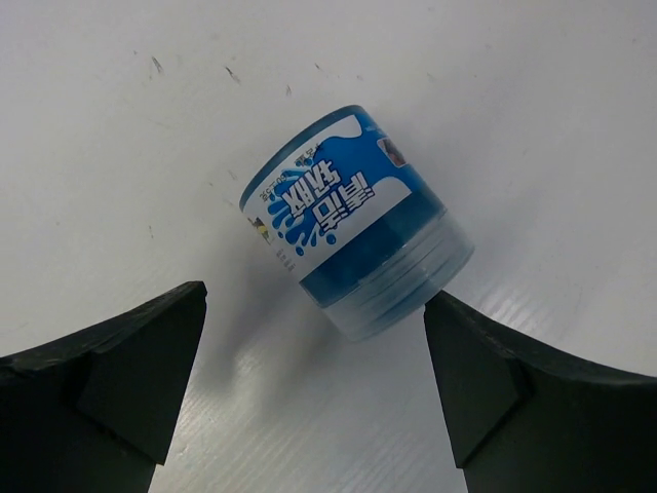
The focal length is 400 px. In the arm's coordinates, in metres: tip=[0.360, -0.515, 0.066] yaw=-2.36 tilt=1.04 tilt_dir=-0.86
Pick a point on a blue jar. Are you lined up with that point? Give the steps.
Blue jar: pixel (352, 221)
Going straight down, the gripper lands at: (306, 299)
Offset right in the picture ~ 0.011 m
Offset up in the picture ~ 0.022 m
Picture right, in the arm's axes = (cos(yaw), sin(yaw)) = (cos(-2.36), sin(-2.36)) = (-0.710, -0.704)
Picture up, in the arm's axes = (-sin(yaw), cos(yaw)) = (0.704, -0.710)
Move = offset right * picture right + offset up * picture up = 0.011 * (-0.710, -0.704) + 0.022 * (0.704, -0.710) = (0.008, -0.023) m
Goal = tip + move = (0.360, -0.515) + (0.008, -0.023) = (0.368, -0.538) m
Length of the move = sqrt(0.008**2 + (-0.023)**2) = 0.024 m
Lined up (within 0.02 m)? 0.024 >= 0.02, so no
